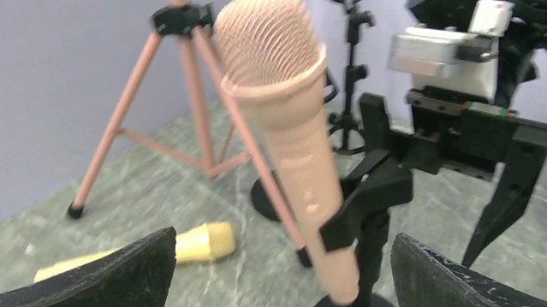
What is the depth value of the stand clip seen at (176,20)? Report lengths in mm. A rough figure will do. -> 406
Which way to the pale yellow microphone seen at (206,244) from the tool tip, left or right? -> left
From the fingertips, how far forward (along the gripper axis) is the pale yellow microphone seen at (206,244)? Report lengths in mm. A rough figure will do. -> 155
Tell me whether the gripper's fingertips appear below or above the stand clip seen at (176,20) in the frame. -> below
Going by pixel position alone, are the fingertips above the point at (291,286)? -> yes
